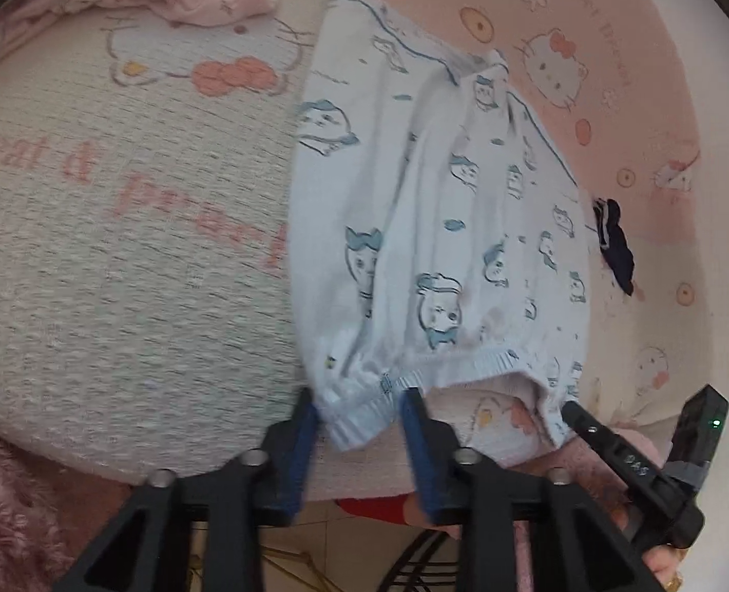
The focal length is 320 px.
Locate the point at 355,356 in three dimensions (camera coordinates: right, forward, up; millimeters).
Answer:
(-3, 121, -24)

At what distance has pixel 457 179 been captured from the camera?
18.0 cm

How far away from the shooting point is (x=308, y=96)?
0.463 feet

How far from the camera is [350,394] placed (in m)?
0.114

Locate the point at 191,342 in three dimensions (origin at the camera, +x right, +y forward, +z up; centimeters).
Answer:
(-6.5, 10.5, -1.7)

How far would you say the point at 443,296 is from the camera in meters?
0.153

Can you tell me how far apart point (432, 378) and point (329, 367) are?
0.164 feet

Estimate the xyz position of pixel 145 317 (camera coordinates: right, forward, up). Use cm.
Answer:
(-8.1, 9.6, -0.7)

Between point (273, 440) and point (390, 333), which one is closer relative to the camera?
point (273, 440)

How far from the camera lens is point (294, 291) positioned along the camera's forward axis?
0.124 meters

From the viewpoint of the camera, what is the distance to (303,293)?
0.123 metres

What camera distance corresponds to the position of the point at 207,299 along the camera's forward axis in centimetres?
11.1

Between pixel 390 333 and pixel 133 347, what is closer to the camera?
pixel 133 347

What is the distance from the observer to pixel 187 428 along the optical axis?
98 millimetres

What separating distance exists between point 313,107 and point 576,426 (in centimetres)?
28.7

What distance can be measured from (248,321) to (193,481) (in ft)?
0.226

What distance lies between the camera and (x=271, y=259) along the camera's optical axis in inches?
5.01

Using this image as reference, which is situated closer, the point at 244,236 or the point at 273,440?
the point at 273,440

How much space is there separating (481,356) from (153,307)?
15.4 cm

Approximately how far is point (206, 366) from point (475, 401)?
0.158m

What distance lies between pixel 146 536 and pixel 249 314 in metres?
0.091
